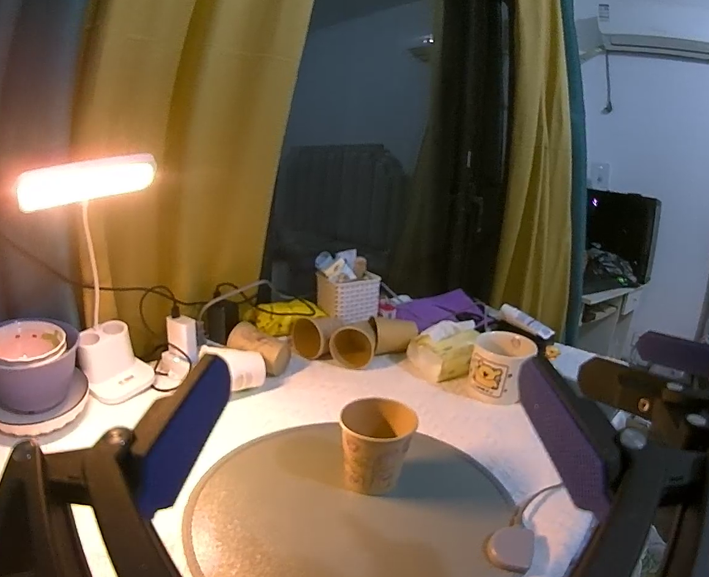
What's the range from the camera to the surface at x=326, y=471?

Estimated at 369 mm.

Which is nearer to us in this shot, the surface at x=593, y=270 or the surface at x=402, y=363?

Going with the surface at x=402, y=363.

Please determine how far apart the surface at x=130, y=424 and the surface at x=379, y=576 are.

It's about 337 mm.

